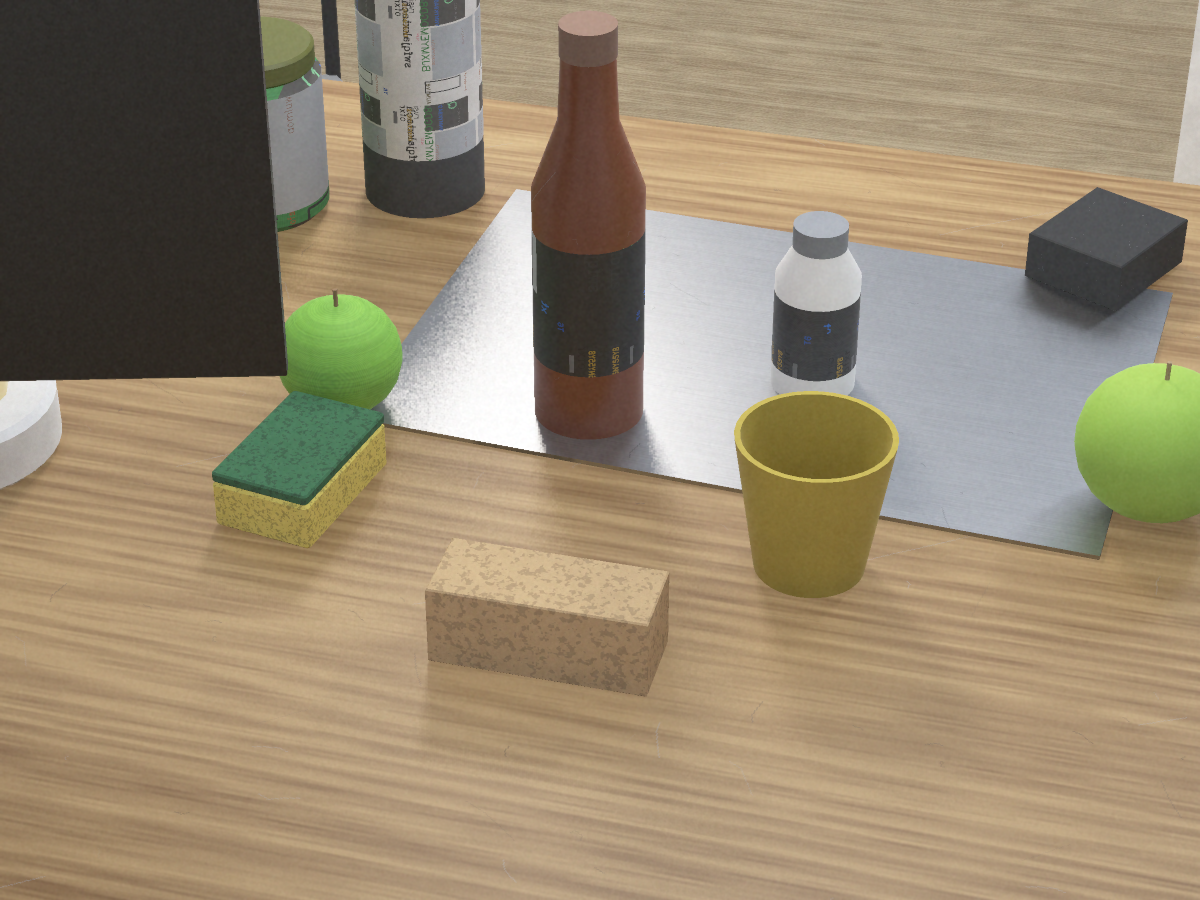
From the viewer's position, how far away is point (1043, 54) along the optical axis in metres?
3.67

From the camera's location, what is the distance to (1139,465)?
1277mm

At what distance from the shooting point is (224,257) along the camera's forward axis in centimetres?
114.6

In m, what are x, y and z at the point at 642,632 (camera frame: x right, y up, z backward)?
(0.020, -0.085, -1.187)

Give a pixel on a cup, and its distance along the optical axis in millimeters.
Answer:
(807, 514), 1234 millimeters

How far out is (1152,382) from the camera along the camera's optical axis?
50.79 inches

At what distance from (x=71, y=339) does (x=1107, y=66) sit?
106.16 inches

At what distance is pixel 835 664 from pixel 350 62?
254.6cm

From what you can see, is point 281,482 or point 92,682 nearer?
point 92,682

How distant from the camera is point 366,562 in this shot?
129.7cm

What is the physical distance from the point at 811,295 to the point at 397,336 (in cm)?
22.5

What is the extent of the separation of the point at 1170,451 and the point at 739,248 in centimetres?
36.9

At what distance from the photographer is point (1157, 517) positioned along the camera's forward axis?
129.6 cm

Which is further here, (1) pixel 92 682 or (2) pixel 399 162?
(2) pixel 399 162

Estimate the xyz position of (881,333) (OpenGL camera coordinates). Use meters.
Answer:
(0.162, 0.067, -1.476)

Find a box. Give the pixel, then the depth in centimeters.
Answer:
(548, 616), 119.6 centimeters

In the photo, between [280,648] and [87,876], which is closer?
[87,876]

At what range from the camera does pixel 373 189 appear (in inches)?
63.00

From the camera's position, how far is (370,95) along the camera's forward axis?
61.47 inches
